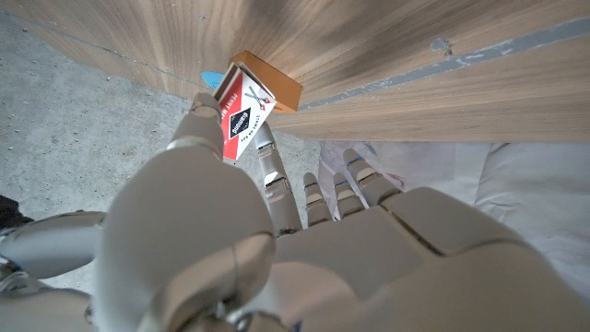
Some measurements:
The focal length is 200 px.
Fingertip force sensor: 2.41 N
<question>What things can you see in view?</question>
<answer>I can see my metallic hand, a small printed box, an orange-brown block, a bit of something blue, a wood-grain surface with a grey strip, a grey floor and some pale sheeting.</answer>
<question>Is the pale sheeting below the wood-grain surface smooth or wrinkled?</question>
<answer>The pale sheeting is wrinkled, with visible creases.</answer>
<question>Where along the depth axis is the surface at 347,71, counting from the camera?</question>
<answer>~239 millimeters</answer>
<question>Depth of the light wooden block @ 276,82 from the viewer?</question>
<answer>~282 millimeters</answer>
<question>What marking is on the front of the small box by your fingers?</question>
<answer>It has a black diamond shape with white lettering on a red and white background.</answer>
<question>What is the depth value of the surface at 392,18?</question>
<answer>~151 millimeters</answer>
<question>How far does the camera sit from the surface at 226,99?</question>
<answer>~120 millimeters</answer>
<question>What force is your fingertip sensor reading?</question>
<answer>2.41 N</answer>
